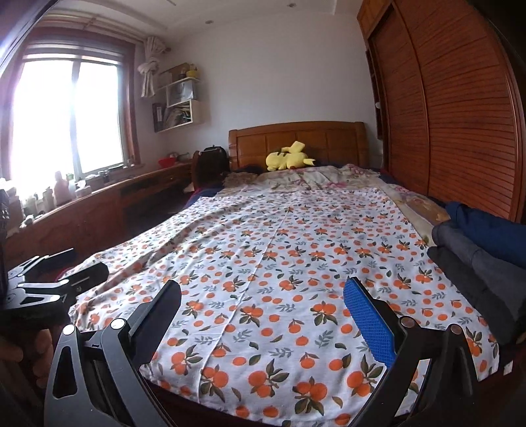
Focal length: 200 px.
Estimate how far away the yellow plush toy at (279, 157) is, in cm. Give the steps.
Actual size ~ 37.4 cm
Opposite edges: (266, 160), (304, 153)
Size in pixels = sqrt((304 - 266)**2 + (160 - 153)**2) = 39 px
Distance from the camera = focal length * actual size / size in pixels = 200 * 37.4 / 39 = 191.8 cm
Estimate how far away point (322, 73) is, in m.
1.693
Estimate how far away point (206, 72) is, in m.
1.902
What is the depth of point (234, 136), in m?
2.102
